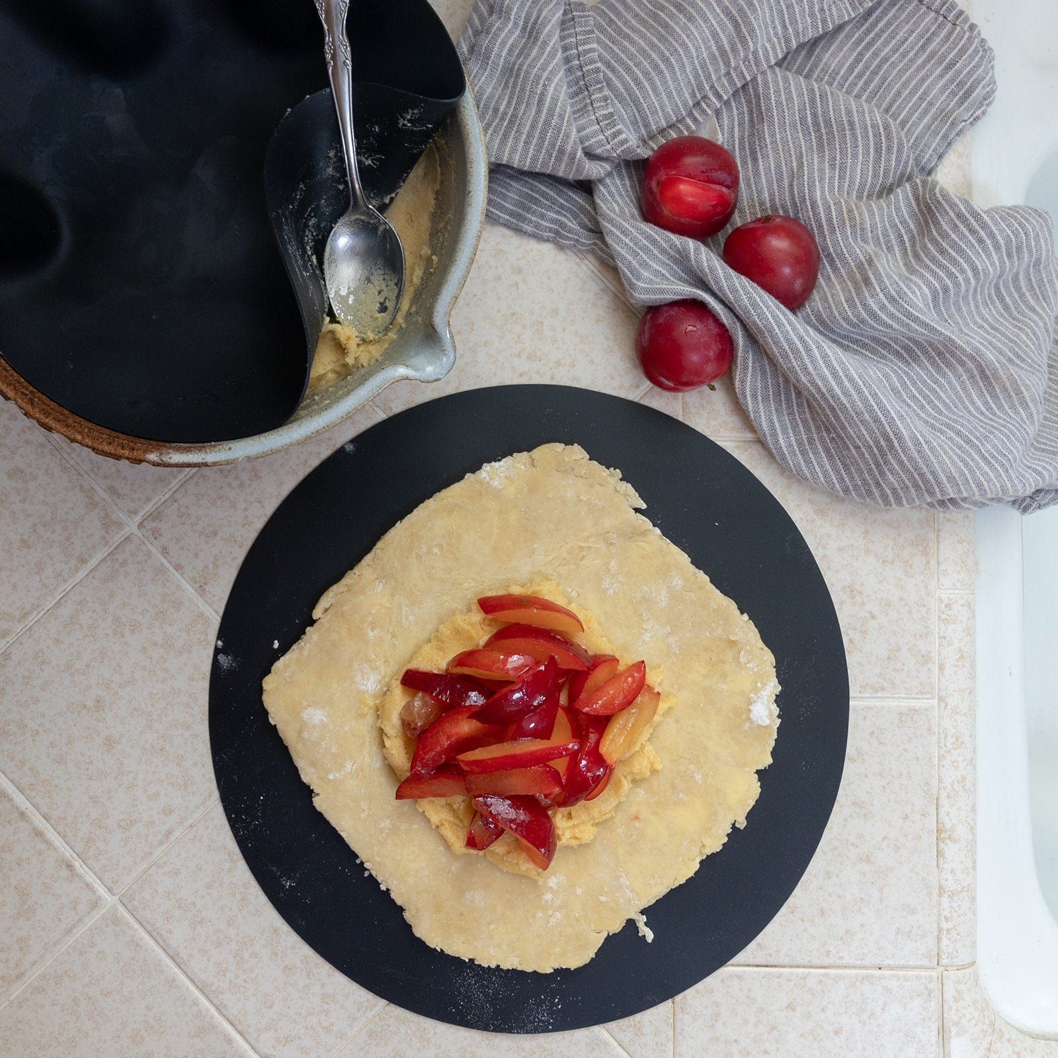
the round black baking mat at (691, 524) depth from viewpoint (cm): 71
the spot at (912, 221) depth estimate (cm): 72
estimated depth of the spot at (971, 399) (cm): 71
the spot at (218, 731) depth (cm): 69
